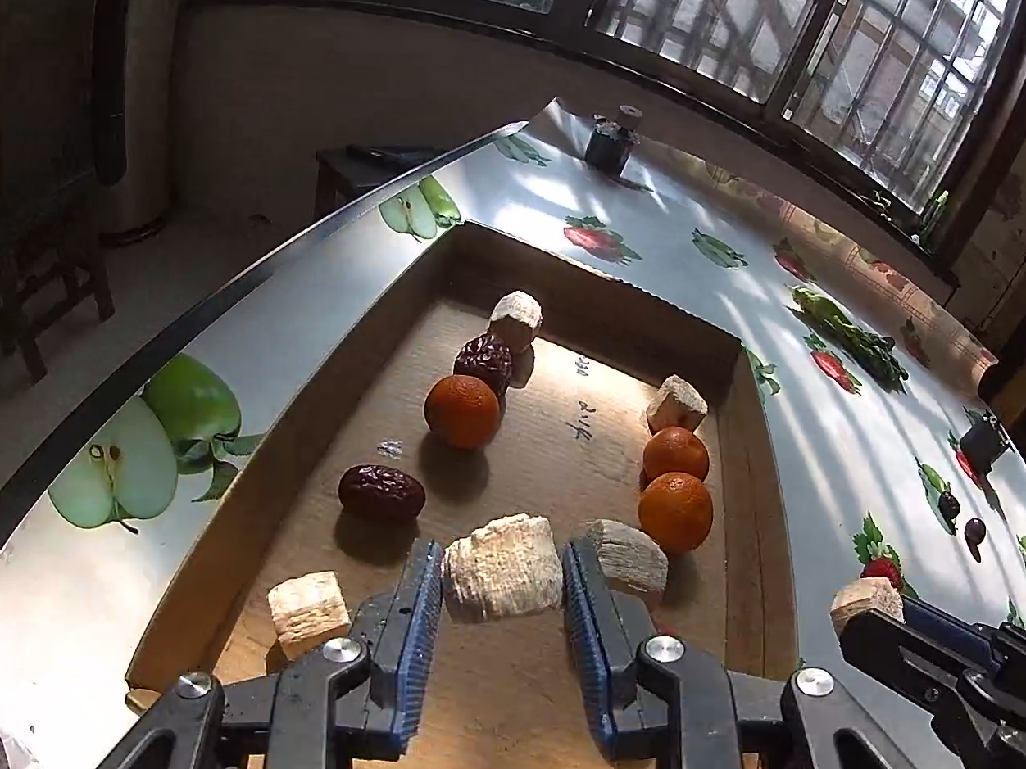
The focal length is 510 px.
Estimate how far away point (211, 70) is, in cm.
118.0
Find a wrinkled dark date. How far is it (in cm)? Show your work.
Pixel: (374, 491)
Endpoints: (338, 486), (424, 499)
Span in the image = sqrt((424 - 338)**2 + (499 - 486)**2) = 87 px
True span ~ 3.2 cm
Depth = focal length * true span / span in the image = 510 * 3.2 / 87 = 18.8 cm
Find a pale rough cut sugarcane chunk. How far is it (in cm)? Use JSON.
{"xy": [306, 606], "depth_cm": 13.5}
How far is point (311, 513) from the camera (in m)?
0.181
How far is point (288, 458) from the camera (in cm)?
17.2
